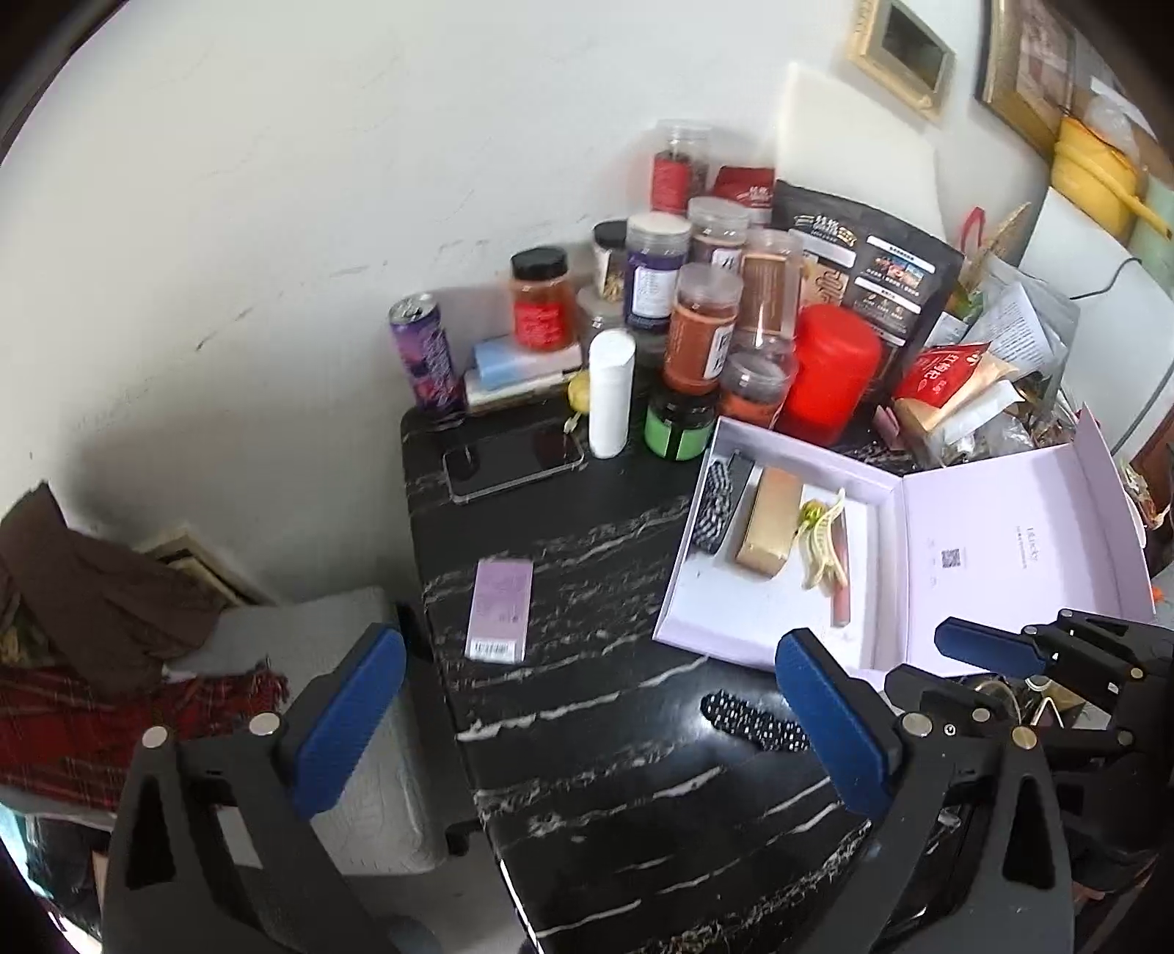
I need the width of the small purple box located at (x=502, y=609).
50 mm
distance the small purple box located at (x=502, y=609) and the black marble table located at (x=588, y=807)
181 mm
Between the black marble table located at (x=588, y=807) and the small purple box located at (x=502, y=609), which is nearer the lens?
The black marble table
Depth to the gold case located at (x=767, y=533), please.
378 mm
